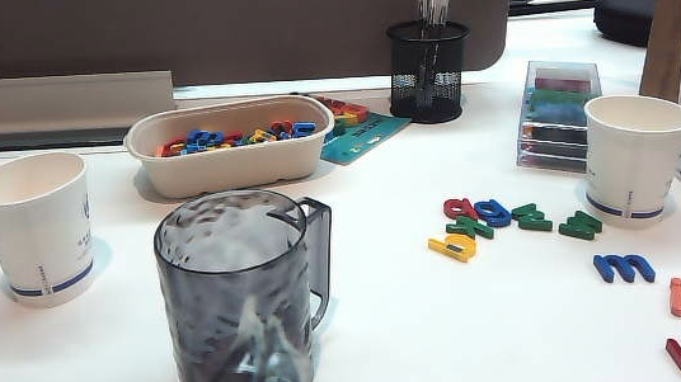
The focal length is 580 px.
If this photo were rotated 90 degrees counterclockwise, would the white paper cup at column 50, row 215 end up below or above the handle at column 318, row 217?
below
Which direction, left or right, should a viewer glance to move from the white paper cup at column 50, row 215 over to the handle at column 318, row 217 in this picture?
right
